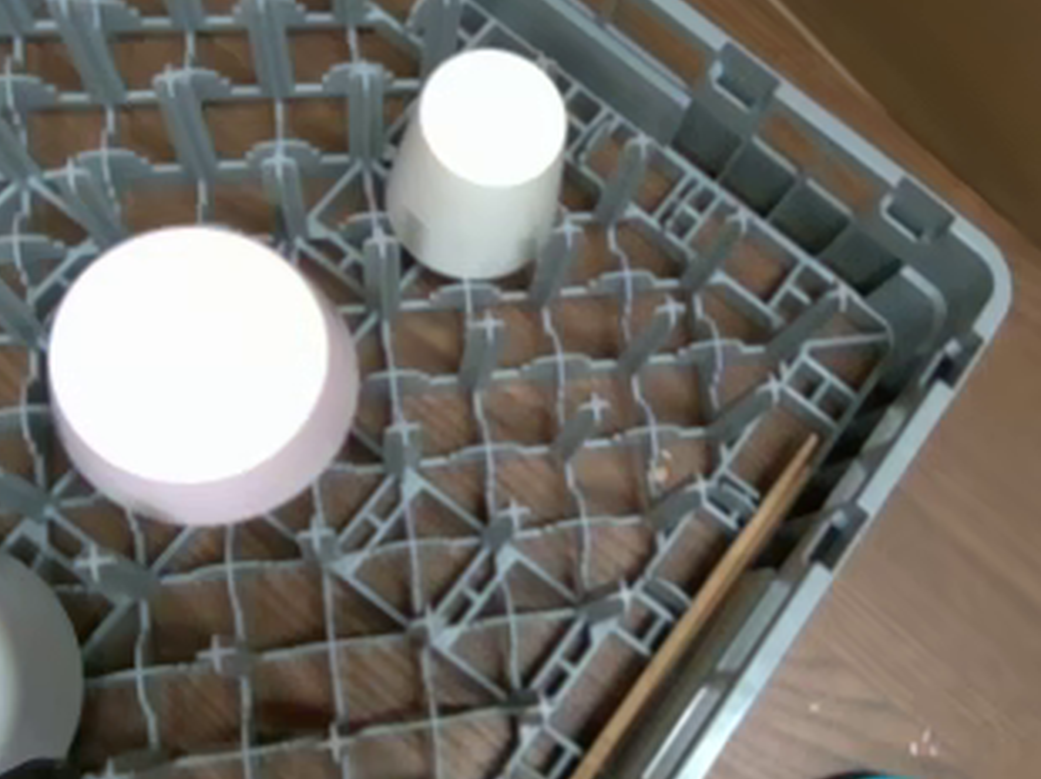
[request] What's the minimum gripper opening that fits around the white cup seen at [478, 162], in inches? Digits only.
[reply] 2.5
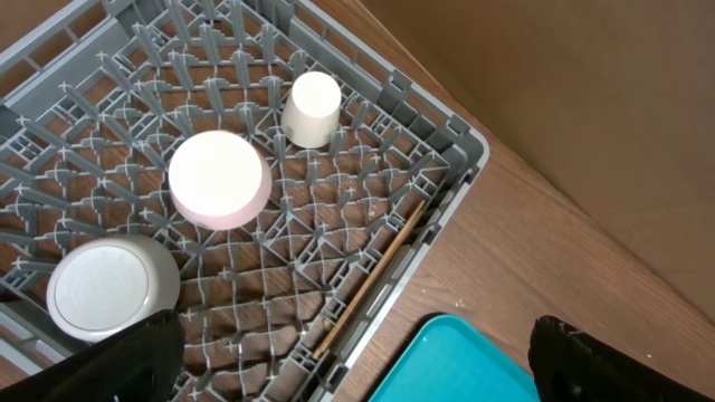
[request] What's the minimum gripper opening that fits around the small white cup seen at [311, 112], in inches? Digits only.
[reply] 2.4
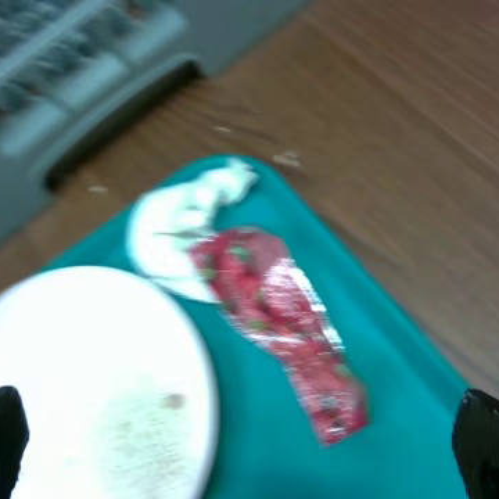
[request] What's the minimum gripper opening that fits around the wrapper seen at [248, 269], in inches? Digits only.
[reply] 1.7
